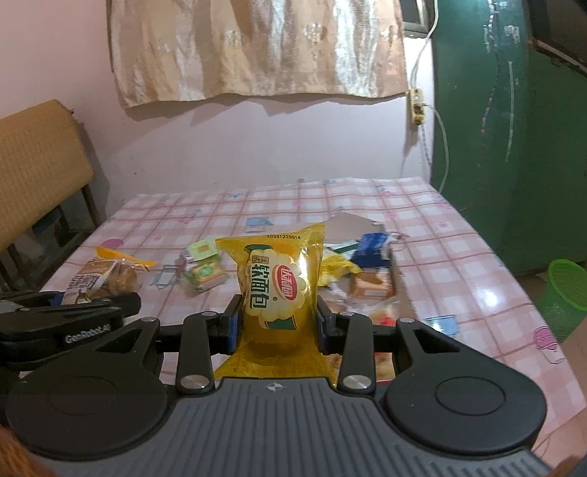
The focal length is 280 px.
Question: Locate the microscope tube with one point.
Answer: Not visible

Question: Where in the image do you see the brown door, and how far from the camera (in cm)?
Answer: No brown door in view

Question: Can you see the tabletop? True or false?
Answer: True

